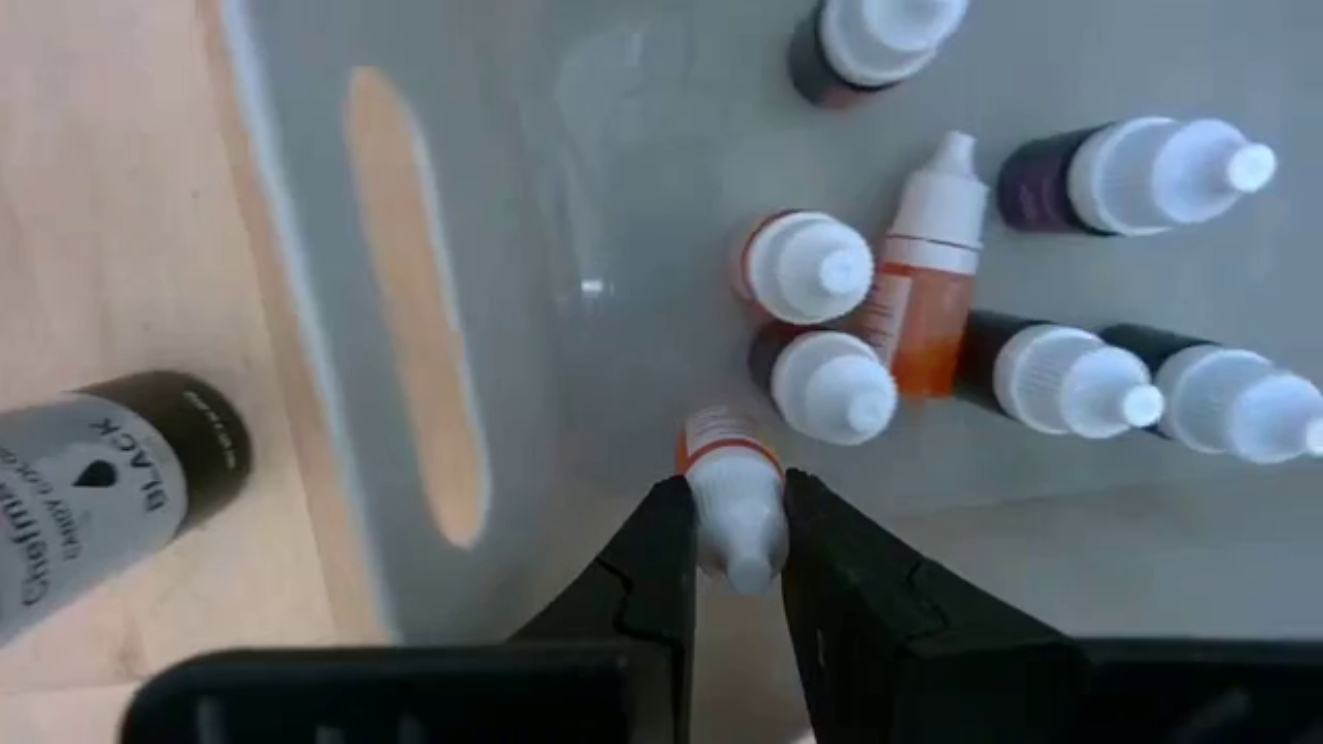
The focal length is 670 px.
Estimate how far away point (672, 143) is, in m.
0.13
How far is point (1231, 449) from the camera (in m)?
0.11
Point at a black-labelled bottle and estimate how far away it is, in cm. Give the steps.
Pixel: (127, 457)
Endpoints: (44, 405), (137, 559)
Size in the image = √((137 − 44)² + (559 − 405)²) = 180 px
Actual size ≈ 3.0 cm
Depth = focal length × actual size / size in the image = 670 × 3.0 / 180 = 11.2 cm
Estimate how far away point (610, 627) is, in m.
0.06
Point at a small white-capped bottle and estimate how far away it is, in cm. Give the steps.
Pixel: (807, 255)
Endpoints: (804, 211), (804, 323)
Size in the image = 323 − 211 = 112 px
Actual size ≈ 1.7 cm
Depth = focal length × actual size / size in the image = 670 × 1.7 / 112 = 10.2 cm
